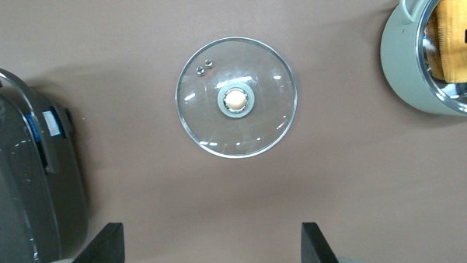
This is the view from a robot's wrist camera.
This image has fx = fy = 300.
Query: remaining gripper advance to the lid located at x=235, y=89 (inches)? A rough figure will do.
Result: Still 17 in.
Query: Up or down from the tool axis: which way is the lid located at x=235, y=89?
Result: You'd move up.
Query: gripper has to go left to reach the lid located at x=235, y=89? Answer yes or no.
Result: No
